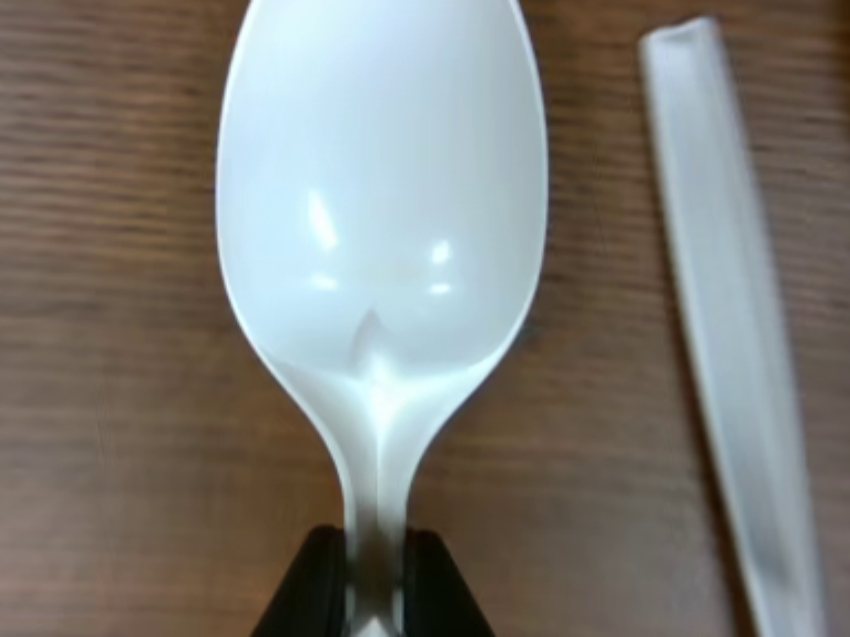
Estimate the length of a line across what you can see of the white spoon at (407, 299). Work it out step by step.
Real size ≈ 3.5 cm
Edges: (231, 299), (529, 299)
Size in the image = 529 − 231 = 298 px
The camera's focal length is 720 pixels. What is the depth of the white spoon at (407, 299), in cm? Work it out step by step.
Depth = focal length × real size / size in the image = 720 × 3.5 / 298 = 8.5 cm
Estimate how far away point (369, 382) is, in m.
0.086
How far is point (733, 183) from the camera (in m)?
0.090
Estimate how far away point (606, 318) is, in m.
0.096
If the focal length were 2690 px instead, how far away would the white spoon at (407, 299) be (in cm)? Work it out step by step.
Depth = focal length × real size / size in the image = 2690 × 3.5 / 298 = 31.6 cm
